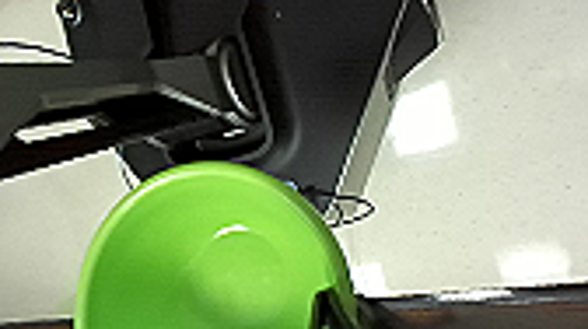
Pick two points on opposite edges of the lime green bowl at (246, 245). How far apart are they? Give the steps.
Real span ≈ 12.5 cm
Opposite edges: (92, 245), (337, 245)
Apparent span = 337 - 92 = 245 px
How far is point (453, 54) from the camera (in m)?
0.641
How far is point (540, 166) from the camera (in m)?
0.643
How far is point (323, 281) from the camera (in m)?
0.154
